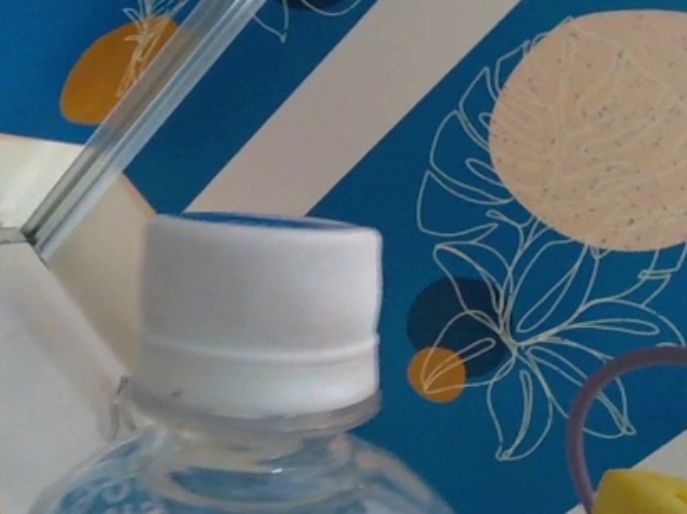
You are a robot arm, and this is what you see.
Which is the closer of the two, the spot at [183, 187] or the spot at [575, 31]?
Answer: The spot at [575, 31].
What's the camera depth reading for the spot at [435, 83]?
Answer: 0.705 metres.
is the camera less than 0.31 metres away from the spot at [205, 9]
True or false?
Answer: False.
Could you estimate how far the spot at [649, 79] is from the camera?
Answer: 0.645 metres.
Is it more than 1 metre from the camera to the spot at [382, 108]? True or false?
Answer: False.
Does the gap between the lens and the spot at [501, 378] exceed 0.3 metres? True or false?
Answer: True.
